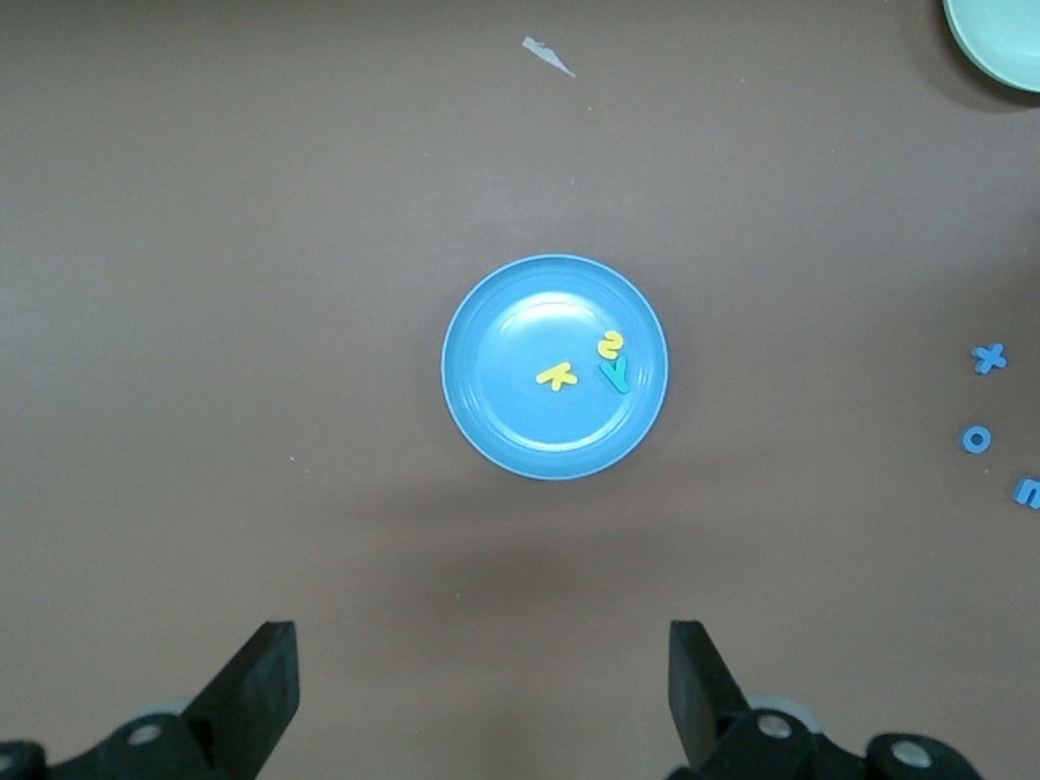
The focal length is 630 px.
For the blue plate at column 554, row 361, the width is 0.196 meters.
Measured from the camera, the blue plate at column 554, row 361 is 0.565 meters away.
